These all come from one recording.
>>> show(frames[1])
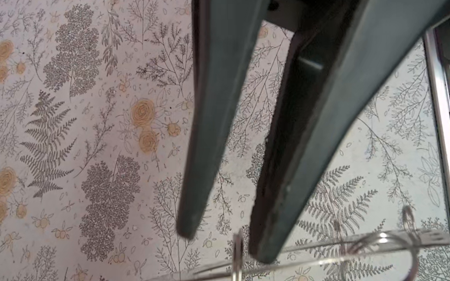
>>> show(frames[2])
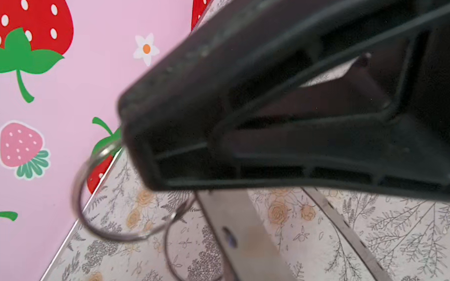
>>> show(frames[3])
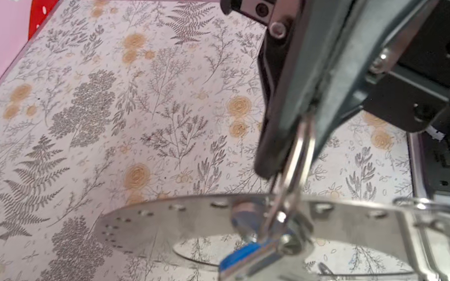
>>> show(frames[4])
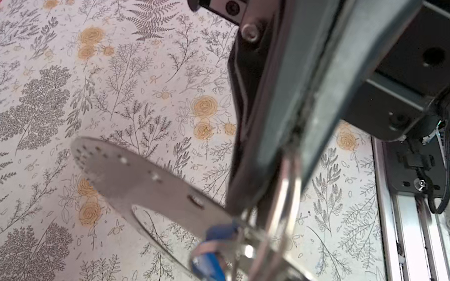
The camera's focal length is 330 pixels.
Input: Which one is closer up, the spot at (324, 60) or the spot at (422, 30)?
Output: the spot at (324, 60)
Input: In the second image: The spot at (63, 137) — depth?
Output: approximately 60.2 centimetres
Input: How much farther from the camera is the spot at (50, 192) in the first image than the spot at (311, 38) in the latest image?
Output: 42.9 centimetres
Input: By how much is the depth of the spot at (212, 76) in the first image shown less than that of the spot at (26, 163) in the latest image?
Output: 40.9 centimetres
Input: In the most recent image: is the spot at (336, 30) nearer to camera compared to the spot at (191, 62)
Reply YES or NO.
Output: YES
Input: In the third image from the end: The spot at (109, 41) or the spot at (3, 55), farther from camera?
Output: the spot at (109, 41)
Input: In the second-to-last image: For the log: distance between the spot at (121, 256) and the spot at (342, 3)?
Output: approximately 42.5 centimetres
